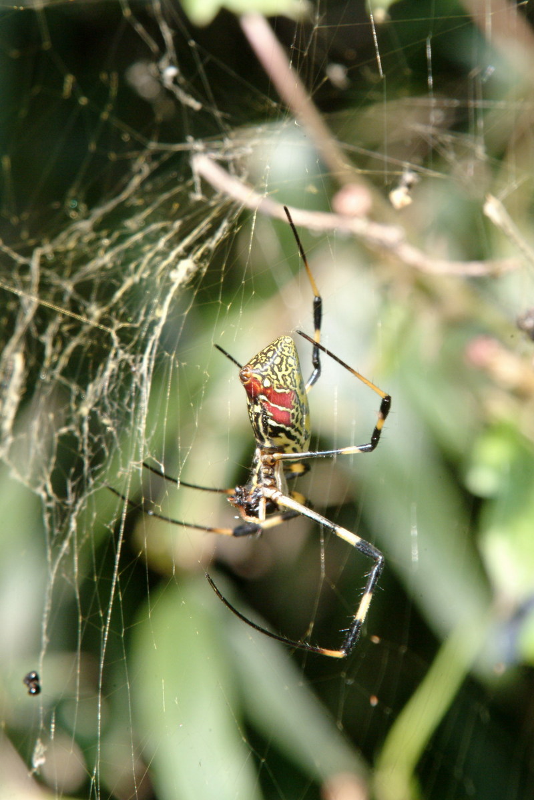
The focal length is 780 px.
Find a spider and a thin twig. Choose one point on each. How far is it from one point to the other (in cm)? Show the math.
Spider: pixel (286, 459), depth ≈ 13.7 cm
Thin twig: pixel (345, 225), depth ≈ 14.9 cm
Gap in the image plane ≈ 4.5 cm
Depth gap = 14.9 - 13.7 = 1.2 cm
Straight-line distance = √(gap in the image plane² + depth gap²) = √(4.5² + 1.2²) = 4.7 cm
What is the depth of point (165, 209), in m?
0.179
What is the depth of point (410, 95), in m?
0.180
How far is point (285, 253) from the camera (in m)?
0.165
